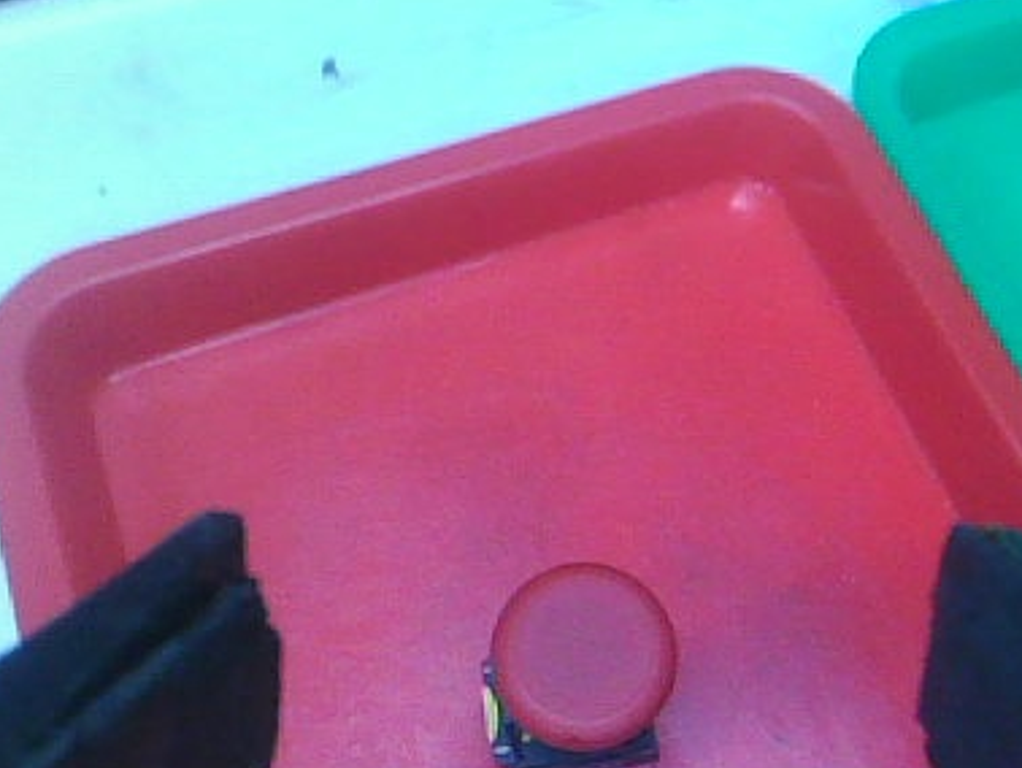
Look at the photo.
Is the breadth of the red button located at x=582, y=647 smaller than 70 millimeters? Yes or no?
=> Yes
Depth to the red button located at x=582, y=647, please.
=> 270 millimeters
